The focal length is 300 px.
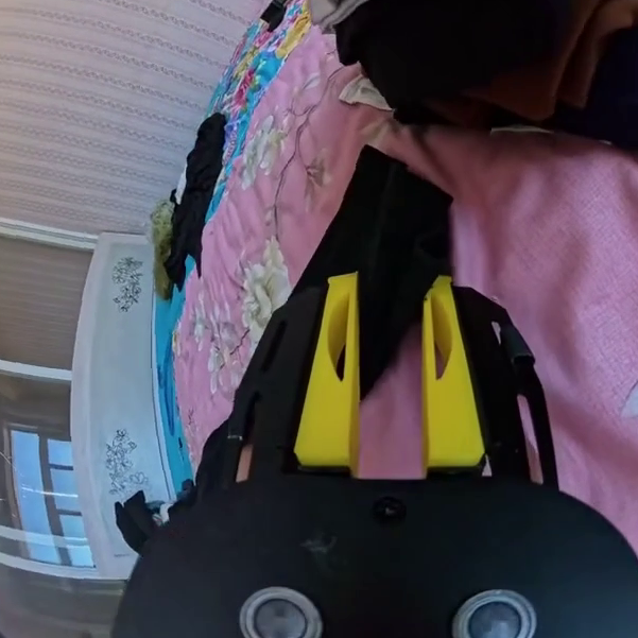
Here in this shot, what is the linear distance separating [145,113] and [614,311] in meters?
1.96

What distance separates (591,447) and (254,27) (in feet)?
5.10

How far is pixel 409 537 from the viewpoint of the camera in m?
0.04

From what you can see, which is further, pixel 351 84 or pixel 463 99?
pixel 351 84

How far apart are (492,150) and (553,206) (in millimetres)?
55

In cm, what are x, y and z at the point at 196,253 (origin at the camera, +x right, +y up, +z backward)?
(-32.7, 16.1, -75.7)

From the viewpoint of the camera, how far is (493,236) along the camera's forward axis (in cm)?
12.9

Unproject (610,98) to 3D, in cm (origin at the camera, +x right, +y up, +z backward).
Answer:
(11.1, 8.6, -5.6)

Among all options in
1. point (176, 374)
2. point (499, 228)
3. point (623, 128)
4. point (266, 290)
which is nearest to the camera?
point (623, 128)

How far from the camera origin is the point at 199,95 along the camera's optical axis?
4.251 feet

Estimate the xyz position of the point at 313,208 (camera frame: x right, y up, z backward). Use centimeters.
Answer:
(-0.8, 10.9, -28.7)

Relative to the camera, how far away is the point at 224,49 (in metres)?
1.12

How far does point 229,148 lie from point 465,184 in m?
0.74

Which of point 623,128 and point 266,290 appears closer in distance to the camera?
point 623,128

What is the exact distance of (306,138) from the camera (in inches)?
12.14

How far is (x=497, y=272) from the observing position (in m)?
0.13

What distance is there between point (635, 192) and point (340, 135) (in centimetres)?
25.3

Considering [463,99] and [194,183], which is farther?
[194,183]

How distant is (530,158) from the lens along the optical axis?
11.1cm

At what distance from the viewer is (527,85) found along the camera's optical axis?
0.225ft

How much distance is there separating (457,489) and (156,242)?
1.51 metres

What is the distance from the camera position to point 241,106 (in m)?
0.69

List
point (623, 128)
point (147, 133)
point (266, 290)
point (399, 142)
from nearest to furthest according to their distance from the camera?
point (623, 128) < point (399, 142) < point (266, 290) < point (147, 133)
